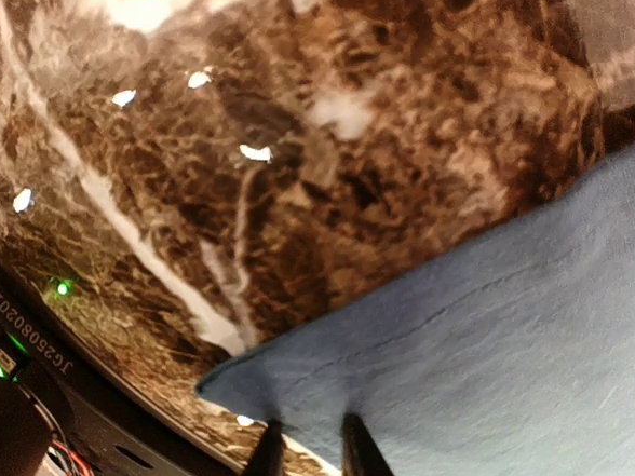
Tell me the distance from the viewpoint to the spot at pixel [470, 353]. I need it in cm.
Around 7.5 centimeters.
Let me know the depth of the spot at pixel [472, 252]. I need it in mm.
Estimated at 64 millimeters.
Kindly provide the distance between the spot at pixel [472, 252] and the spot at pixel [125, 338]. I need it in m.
Best guess: 0.083 meters.
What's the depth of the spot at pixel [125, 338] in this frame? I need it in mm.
Close to 83 millimeters.
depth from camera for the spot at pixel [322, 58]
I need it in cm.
I'd say 5.0 centimeters.
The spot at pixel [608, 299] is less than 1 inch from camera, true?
No.
